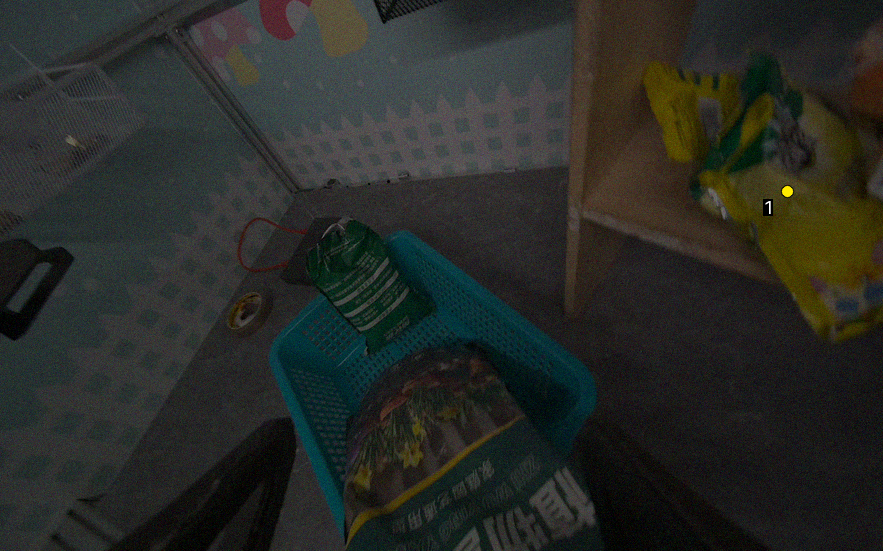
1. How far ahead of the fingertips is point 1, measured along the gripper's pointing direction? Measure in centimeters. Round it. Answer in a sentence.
The remaining forward travel before the fingers are even with point 1 is 11cm.
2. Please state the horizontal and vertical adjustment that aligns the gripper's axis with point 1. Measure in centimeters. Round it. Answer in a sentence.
For a straight-on approach to point 1, shift the end effector 20cm to the right and 5cm up.
